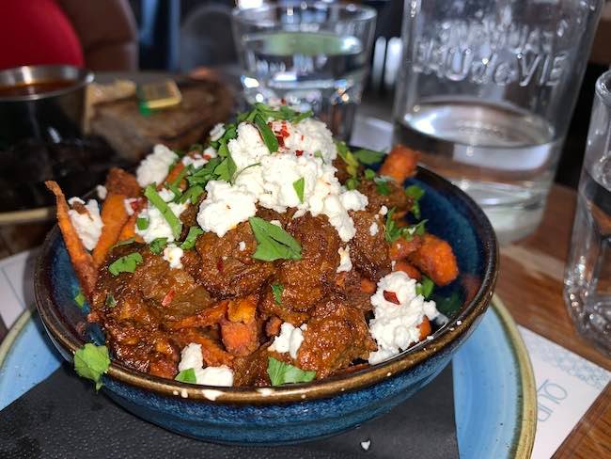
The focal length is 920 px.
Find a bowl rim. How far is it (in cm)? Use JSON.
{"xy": [293, 388], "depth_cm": 31.8}
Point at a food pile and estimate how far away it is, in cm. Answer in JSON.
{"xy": [256, 257], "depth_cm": 36.3}
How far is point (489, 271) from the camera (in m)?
0.38
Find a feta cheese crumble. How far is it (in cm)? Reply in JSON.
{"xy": [280, 180], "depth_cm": 36.6}
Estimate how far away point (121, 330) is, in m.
0.37
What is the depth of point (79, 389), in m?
0.39
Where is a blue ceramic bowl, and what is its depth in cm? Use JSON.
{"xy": [298, 398], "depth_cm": 31.8}
